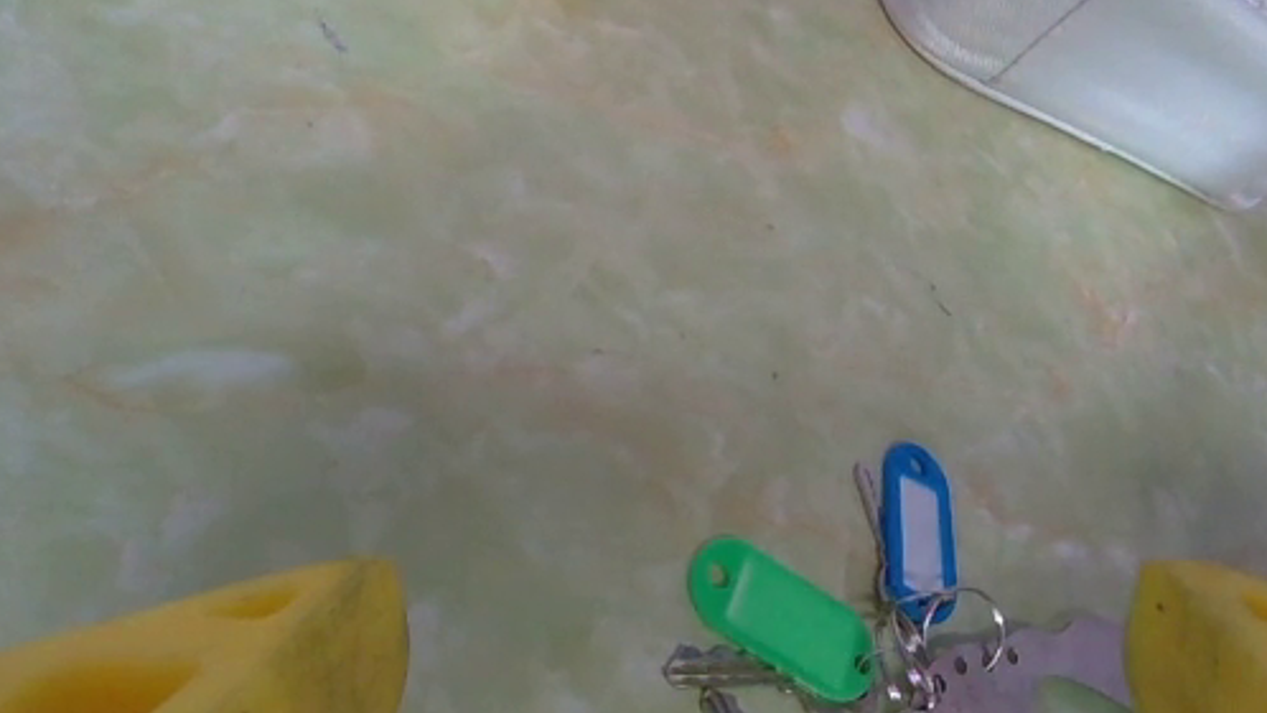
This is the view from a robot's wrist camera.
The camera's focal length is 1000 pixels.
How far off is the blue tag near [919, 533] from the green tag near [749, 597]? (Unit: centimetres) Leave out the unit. 5.9
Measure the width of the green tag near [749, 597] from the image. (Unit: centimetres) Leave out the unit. 2.1
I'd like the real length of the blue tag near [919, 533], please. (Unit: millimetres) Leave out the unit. 45
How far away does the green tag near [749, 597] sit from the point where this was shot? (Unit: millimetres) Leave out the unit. 215
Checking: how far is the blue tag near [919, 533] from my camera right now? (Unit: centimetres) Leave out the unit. 25.5
